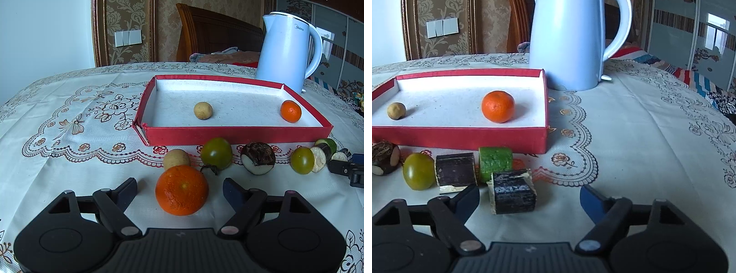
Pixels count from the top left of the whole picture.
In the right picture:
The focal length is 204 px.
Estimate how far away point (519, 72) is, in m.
0.343
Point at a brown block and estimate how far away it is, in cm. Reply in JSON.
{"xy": [456, 170], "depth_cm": 15.3}
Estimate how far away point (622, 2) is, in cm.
29.2
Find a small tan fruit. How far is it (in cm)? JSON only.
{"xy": [396, 110], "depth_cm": 25.6}
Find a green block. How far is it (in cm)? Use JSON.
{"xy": [496, 163], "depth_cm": 16.3}
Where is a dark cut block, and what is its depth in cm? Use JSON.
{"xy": [513, 193], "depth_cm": 13.5}
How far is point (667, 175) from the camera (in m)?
0.182
